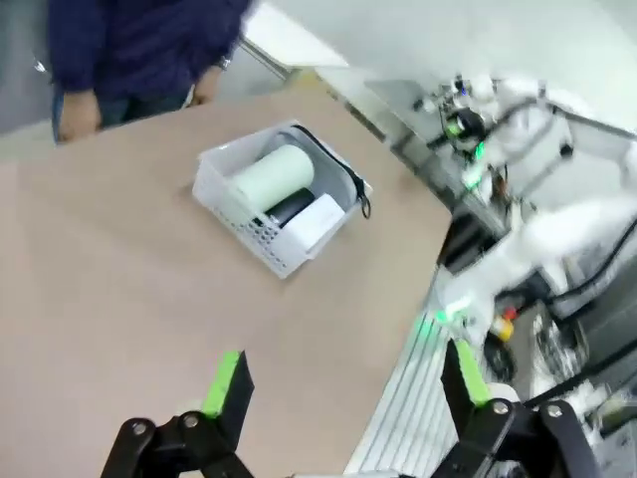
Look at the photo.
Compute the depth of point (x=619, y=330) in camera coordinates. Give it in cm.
Estimated at 168 cm.
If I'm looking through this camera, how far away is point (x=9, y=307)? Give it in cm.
The depth is 27 cm.
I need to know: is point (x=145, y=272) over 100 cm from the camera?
no
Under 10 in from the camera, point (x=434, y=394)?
no
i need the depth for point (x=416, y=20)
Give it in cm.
That's 273 cm.
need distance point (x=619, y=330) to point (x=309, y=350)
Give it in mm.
About 2318 mm apart.
